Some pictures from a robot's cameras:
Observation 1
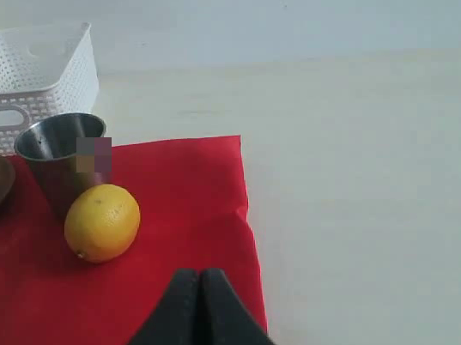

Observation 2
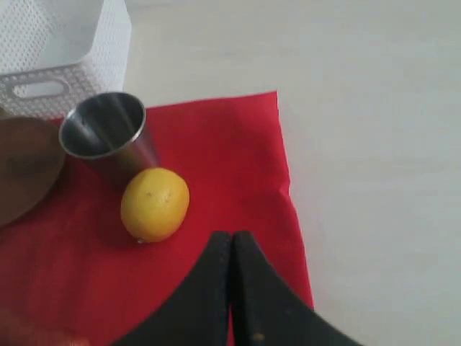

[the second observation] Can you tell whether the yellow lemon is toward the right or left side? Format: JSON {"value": "left"}
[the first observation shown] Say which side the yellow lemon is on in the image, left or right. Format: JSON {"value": "left"}
